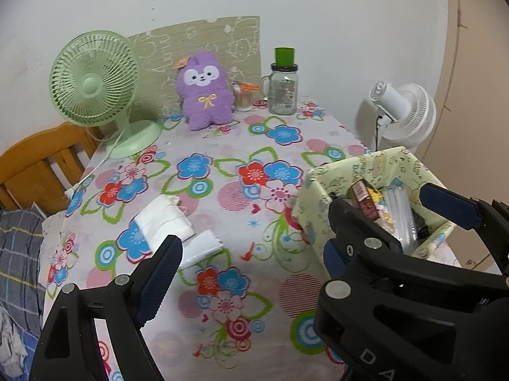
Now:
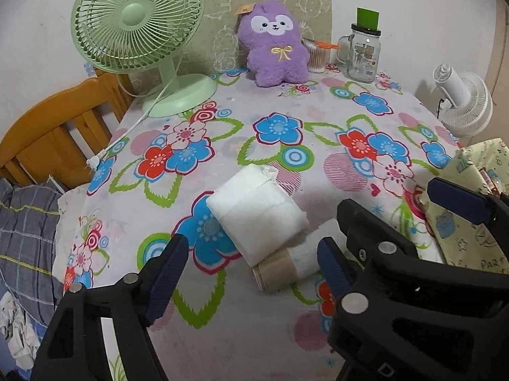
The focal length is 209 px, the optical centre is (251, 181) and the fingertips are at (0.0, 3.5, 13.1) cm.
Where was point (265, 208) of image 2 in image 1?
[163, 222]
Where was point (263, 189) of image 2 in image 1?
[164, 211]
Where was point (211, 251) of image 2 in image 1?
[136, 250]
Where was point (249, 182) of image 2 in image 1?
[158, 206]
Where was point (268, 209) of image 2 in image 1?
[165, 223]
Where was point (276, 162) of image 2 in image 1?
[184, 192]
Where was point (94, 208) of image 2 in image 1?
[70, 226]
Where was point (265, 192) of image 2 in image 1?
[165, 212]
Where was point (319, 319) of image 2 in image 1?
[194, 296]
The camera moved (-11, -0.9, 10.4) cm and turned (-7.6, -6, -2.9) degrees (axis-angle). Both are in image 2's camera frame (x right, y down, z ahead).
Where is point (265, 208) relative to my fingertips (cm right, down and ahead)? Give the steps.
Same point in image 1: (163, 222)
Lens distortion: too large to triangulate
Estimated depth ≈ 19.1 cm
Right of the camera = (x − centre x) × depth / focal length = (265 − 251) × 19.1 / 209 = 1.3 cm
Down from the camera = (y − centre y) × depth / focal length = (208 − 181) × 19.1 / 209 = 2.5 cm
From the fingertips = (right, down, depth) − fingertips = (1.3, 2.5, 19.1) − (0.0, 3.5, 13.1) = (1.3, -1.0, 6.0) cm
Would the fingertips close on that exact spot? no
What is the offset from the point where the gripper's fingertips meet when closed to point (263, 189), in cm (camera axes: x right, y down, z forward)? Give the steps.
Same point in image 1: (164, 211)
Lens distortion: too large to triangulate
Estimated depth ≈ 20.3 cm
Right of the camera = (x − centre x) × depth / focal length = (263 − 251) × 20.3 / 209 = 1.2 cm
Down from the camera = (y − centre y) × depth / focal length = (189 − 181) × 20.3 / 209 = 0.8 cm
From the fingertips = (right, down, depth) − fingertips = (1.2, 0.8, 20.3) − (0.0, 3.5, 13.1) = (1.2, -2.7, 7.2) cm
Would the fingertips close on that exact spot? no
